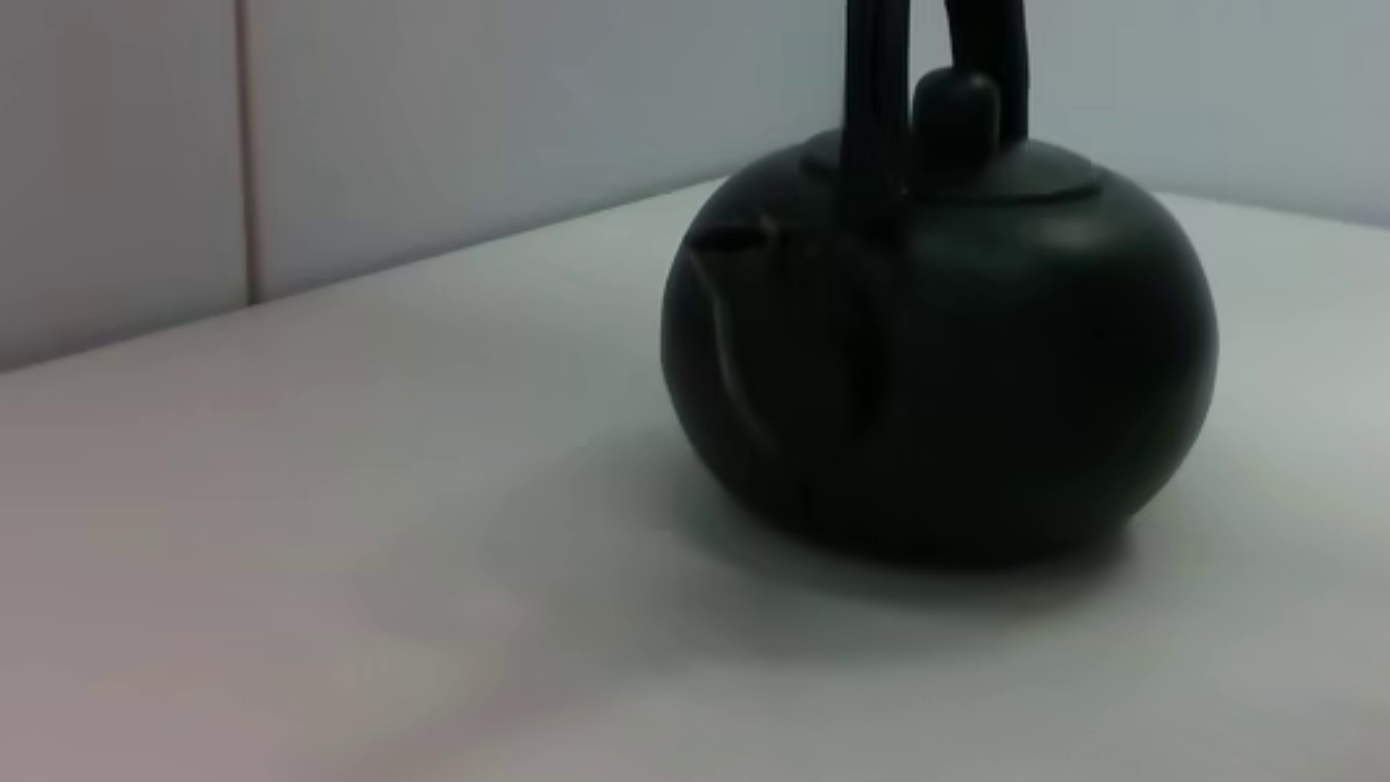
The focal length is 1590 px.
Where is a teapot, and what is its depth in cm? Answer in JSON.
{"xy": [940, 334], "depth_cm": 33.0}
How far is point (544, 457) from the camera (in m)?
0.415
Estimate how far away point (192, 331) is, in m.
0.492
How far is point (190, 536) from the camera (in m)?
0.358
